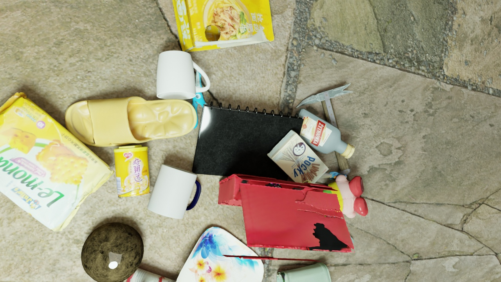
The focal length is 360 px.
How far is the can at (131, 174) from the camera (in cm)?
74.4
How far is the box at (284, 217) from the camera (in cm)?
71.6
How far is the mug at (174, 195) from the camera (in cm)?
77.4
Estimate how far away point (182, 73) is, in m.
0.726
